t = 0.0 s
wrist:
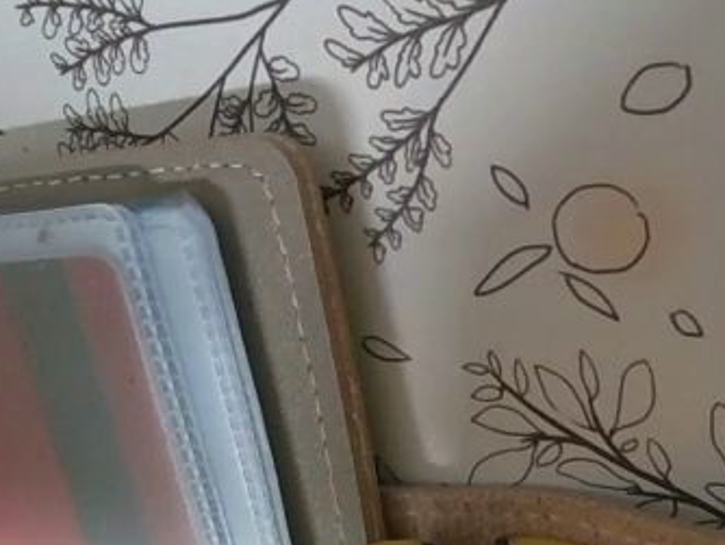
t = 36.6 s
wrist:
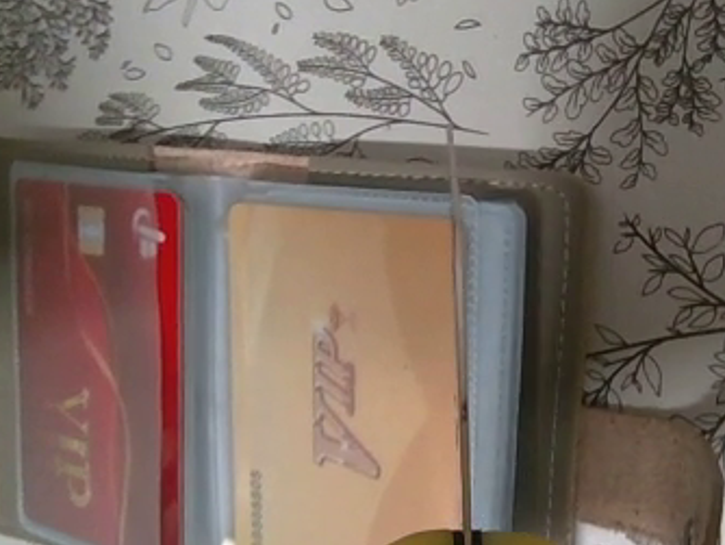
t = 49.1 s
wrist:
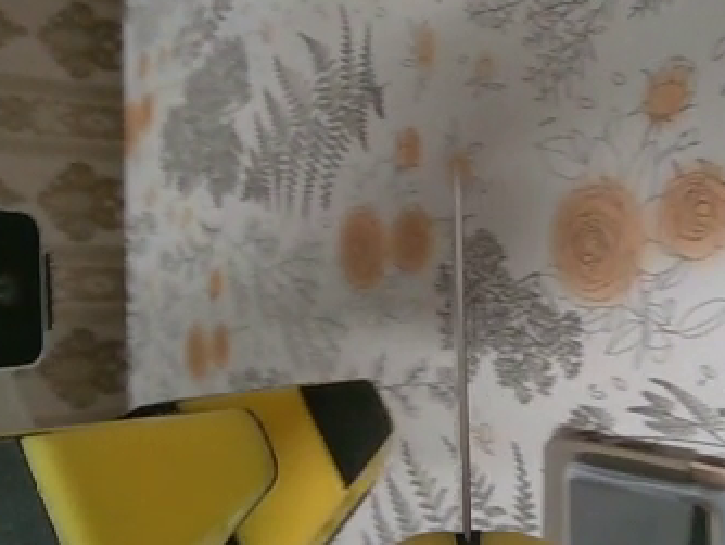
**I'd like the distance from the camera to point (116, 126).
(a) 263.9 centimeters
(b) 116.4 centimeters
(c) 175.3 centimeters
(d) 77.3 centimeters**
d

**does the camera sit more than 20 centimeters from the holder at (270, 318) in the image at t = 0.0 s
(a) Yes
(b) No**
b

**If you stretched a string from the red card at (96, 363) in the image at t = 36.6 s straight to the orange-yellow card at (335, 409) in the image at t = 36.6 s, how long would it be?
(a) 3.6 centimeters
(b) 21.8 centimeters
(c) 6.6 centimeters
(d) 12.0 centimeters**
c

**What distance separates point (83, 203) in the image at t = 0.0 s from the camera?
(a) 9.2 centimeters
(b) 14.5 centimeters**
a

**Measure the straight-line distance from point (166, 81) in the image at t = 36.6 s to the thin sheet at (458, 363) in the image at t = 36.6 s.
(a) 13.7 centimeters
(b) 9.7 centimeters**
b

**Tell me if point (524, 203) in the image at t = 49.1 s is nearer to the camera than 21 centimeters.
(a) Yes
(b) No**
b

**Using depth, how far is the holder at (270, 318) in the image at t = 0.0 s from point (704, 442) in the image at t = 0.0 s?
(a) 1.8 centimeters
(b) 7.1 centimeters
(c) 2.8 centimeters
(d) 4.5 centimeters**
d

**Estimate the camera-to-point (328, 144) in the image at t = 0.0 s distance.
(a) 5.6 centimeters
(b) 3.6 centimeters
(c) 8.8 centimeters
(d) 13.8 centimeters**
c

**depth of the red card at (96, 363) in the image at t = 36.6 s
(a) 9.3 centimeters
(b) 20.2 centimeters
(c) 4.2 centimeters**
b

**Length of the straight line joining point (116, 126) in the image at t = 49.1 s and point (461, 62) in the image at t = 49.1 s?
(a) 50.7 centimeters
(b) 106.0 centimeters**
a

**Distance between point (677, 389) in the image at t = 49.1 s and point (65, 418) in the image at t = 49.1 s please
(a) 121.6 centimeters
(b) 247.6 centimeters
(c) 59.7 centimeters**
c

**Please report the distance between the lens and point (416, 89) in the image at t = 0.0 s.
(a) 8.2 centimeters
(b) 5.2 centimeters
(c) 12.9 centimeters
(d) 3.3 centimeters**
a

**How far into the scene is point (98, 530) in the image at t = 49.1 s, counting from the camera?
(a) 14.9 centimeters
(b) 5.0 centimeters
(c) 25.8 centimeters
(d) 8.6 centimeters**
a

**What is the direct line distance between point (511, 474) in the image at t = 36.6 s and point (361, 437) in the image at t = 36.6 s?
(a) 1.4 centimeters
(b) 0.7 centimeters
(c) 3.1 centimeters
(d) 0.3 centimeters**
c

